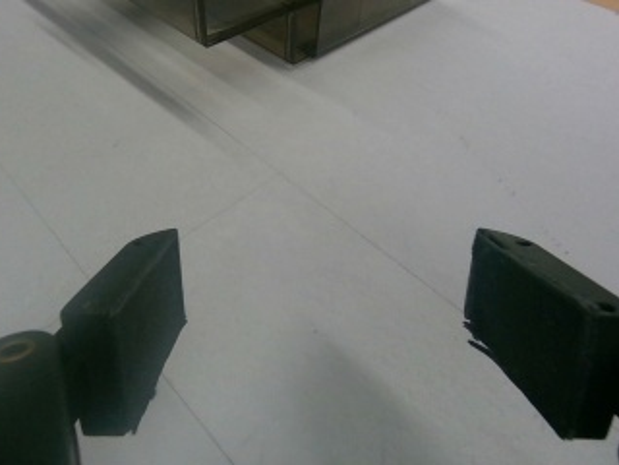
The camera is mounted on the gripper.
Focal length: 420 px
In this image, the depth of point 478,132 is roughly 23cm.
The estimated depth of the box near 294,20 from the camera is 23cm.
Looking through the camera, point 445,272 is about 17cm away.
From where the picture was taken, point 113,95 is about 22cm away.
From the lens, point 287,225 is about 18cm away.
